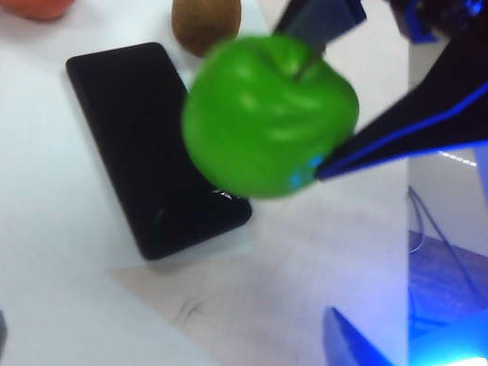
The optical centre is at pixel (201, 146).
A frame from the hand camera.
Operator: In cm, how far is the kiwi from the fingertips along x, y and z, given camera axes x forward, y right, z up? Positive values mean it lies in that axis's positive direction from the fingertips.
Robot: 22.7, 1.3, 14.9
